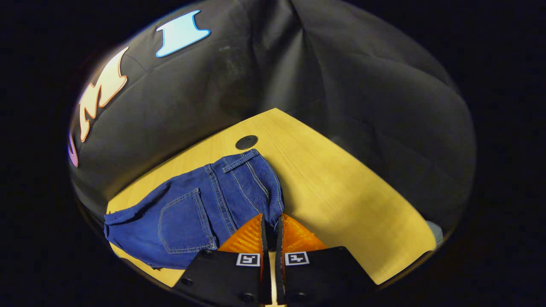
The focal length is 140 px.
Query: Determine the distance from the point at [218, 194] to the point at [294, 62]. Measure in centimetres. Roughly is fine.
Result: about 48 cm
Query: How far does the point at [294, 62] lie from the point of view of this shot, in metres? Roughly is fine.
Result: about 0.35 m
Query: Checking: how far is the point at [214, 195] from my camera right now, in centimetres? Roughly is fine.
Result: about 19 cm
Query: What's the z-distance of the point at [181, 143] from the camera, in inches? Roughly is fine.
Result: about 14 in
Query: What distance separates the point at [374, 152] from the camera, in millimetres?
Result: about 450 mm
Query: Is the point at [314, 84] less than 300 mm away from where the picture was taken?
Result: no
